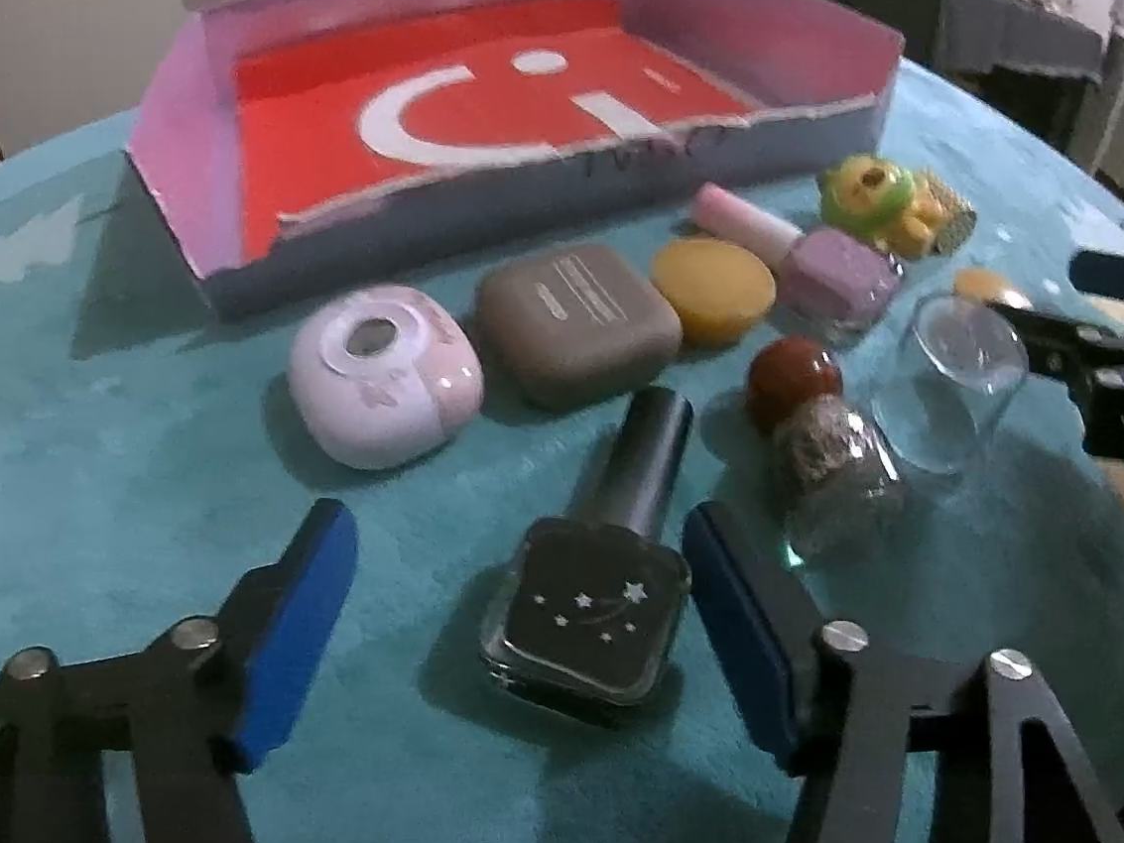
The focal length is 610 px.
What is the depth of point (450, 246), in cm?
19.9
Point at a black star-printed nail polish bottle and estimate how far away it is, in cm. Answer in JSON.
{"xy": [583, 619], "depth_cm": 10.1}
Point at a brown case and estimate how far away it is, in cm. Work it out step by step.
Pixel: (572, 318)
Opposite edges: (493, 351), (662, 296)
Span in pixels = √((662 − 493)² + (351 − 296)²) = 178 px
True span ≈ 4.8 cm
Depth = focal length × true span ÷ span in pixels = 610 × 4.8 ÷ 178 = 16.4 cm
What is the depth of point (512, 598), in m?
0.10
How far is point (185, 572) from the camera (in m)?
0.12
